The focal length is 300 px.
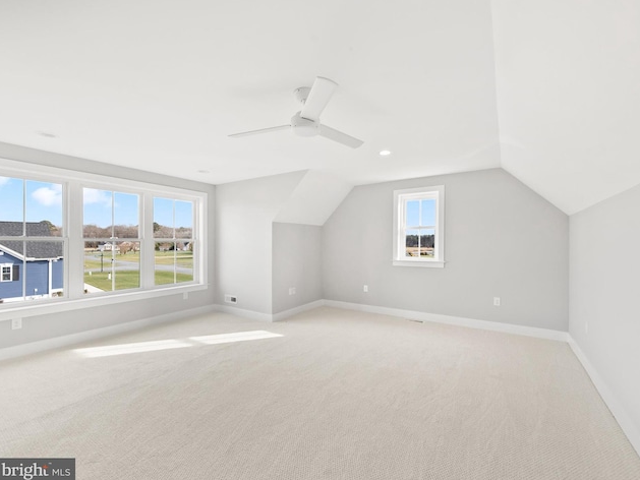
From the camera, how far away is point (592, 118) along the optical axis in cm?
156

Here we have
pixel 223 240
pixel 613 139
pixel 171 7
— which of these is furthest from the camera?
pixel 223 240

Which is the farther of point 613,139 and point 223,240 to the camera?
point 223,240

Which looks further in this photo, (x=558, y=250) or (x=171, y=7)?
(x=558, y=250)

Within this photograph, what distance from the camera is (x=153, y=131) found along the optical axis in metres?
2.85

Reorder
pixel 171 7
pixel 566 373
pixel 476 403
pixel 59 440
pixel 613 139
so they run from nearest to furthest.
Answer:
pixel 171 7 < pixel 613 139 < pixel 59 440 < pixel 476 403 < pixel 566 373

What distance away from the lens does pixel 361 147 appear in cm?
334

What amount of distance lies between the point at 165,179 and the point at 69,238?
1513mm

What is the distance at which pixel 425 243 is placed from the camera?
4935 mm

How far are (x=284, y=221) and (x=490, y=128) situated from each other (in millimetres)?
3228

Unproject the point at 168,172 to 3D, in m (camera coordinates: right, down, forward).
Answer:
(-2.30, -1.03, 4.51)

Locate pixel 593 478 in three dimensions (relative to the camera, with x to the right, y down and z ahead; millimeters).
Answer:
(1516, 1320, 1627)

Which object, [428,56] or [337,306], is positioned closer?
[428,56]

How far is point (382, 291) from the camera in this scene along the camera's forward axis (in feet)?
17.2

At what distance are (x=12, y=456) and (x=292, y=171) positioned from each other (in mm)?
3812

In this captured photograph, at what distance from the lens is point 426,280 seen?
4783mm

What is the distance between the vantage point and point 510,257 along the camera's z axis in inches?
162

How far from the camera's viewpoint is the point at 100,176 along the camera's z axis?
394 cm

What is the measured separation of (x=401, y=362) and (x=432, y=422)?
1.04m

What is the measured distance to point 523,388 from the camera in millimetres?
2579

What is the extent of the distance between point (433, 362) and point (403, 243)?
2342 mm

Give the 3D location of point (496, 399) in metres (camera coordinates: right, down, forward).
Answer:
(1.45, 1.31, 2.42)

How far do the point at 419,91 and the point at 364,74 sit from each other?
459 millimetres
